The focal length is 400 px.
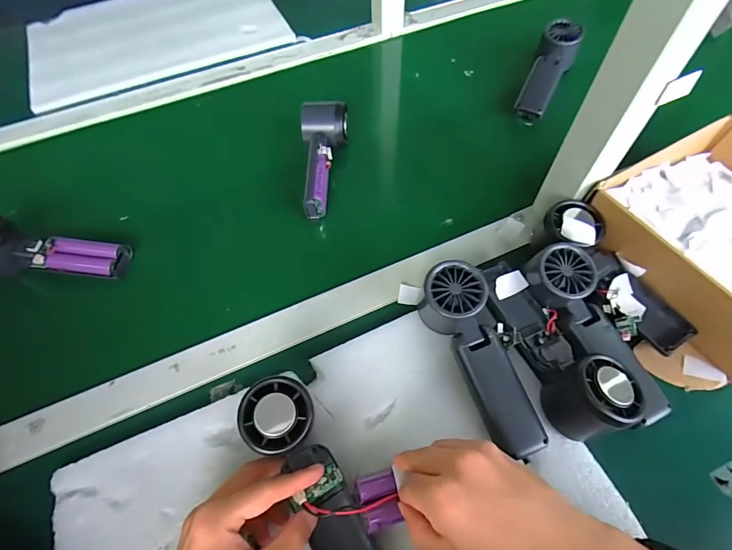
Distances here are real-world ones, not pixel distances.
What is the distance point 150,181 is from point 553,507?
0.664m

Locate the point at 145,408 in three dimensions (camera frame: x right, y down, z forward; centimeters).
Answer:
(-20.1, 12.1, 36.4)

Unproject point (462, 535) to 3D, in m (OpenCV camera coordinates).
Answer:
(0.051, 0.138, 0.211)

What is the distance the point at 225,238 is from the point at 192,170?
5.26 inches

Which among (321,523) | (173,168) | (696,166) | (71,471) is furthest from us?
(173,168)

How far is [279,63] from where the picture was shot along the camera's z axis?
635mm

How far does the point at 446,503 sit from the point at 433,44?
2.342 feet

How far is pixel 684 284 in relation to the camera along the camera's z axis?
13.78 inches

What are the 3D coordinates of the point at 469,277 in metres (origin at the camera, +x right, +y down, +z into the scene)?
(0.089, 0.002, 0.346)

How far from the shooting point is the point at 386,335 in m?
0.382

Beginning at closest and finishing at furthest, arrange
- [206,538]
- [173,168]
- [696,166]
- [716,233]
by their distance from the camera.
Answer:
[206,538]
[716,233]
[696,166]
[173,168]

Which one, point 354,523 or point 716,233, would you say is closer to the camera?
point 354,523

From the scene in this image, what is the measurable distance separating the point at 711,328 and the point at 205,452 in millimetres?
446

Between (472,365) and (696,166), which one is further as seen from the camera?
(696,166)

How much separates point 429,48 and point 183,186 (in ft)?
1.596

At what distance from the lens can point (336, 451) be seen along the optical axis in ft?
1.073

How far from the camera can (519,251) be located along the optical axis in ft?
1.429

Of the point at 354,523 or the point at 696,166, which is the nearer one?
the point at 354,523

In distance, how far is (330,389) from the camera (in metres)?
0.357

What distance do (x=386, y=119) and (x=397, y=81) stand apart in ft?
0.242

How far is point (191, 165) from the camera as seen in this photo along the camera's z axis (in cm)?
66.1

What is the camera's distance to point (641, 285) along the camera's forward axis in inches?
15.17

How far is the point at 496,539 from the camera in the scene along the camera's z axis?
20.6 cm
